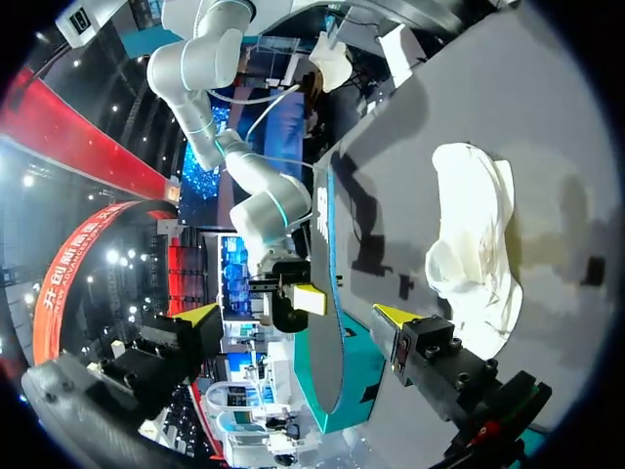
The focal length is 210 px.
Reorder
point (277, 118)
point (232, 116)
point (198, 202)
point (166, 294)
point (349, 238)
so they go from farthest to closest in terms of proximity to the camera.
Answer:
point (166, 294) → point (277, 118) → point (232, 116) → point (198, 202) → point (349, 238)

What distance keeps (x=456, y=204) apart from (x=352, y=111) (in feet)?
7.728

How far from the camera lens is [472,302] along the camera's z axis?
0.148 m

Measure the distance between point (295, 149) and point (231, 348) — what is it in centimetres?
609.0

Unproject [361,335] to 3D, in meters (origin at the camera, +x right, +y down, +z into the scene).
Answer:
(0.143, 0.259, 0.469)

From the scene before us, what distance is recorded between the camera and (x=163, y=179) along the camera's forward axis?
5.253m

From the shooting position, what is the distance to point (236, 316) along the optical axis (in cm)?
587.4

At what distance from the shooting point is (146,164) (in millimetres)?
4233

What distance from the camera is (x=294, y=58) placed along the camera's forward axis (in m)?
3.650

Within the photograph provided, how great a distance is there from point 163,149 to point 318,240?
7429 mm

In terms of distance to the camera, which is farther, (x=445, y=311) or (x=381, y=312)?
(x=445, y=311)

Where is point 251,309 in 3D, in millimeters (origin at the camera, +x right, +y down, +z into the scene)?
(-1682, 2345, 5996)

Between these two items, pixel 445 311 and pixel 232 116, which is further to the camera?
pixel 232 116

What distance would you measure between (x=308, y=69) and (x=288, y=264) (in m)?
4.331

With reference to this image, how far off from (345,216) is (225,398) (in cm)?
537.9

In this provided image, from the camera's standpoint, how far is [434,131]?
297 millimetres

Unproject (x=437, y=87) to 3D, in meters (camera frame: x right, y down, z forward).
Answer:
(0.252, -0.278, 0.257)

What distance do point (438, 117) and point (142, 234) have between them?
671.5cm

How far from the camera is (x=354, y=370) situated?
38.2cm

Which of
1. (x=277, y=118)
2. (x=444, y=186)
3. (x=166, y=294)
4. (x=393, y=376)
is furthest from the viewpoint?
(x=166, y=294)

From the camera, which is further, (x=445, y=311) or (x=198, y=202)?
(x=198, y=202)

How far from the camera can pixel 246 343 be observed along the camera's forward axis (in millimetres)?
5732

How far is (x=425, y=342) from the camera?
0.061 metres
